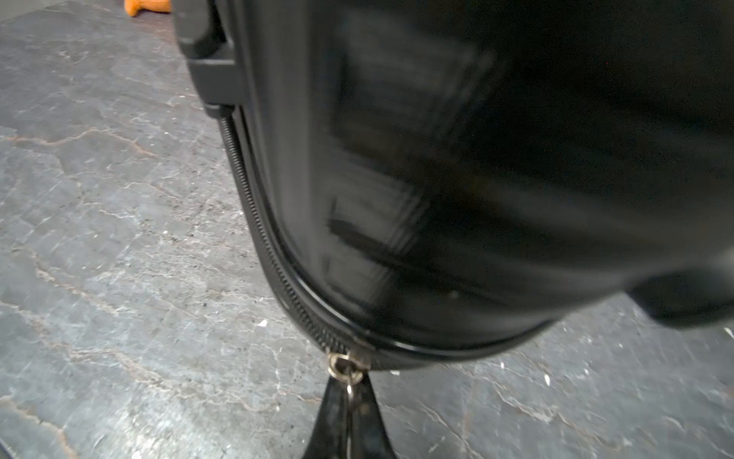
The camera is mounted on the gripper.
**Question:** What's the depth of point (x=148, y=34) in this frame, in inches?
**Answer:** Depth: 13.9 inches.

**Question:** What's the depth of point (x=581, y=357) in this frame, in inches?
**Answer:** Depth: 7.8 inches.

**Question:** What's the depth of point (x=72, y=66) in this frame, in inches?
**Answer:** Depth: 12.2 inches.

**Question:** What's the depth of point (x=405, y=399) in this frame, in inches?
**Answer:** Depth: 6.8 inches.

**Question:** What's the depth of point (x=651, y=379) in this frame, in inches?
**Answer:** Depth: 7.6 inches.

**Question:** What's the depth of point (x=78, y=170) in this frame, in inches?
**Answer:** Depth: 9.4 inches.

